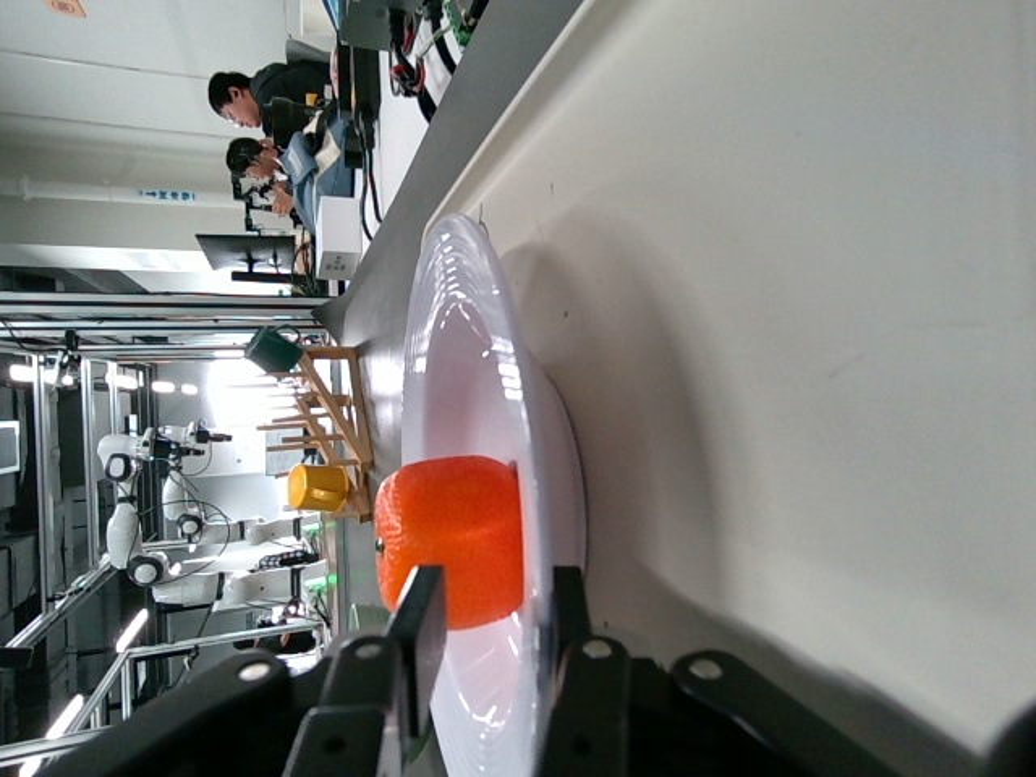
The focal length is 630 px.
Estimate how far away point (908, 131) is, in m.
0.095
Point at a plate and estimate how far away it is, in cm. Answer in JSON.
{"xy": [486, 373], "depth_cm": 27.5}
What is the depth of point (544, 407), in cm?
20.7
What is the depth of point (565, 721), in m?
0.090
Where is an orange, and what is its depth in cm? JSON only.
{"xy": [455, 552], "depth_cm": 21.0}
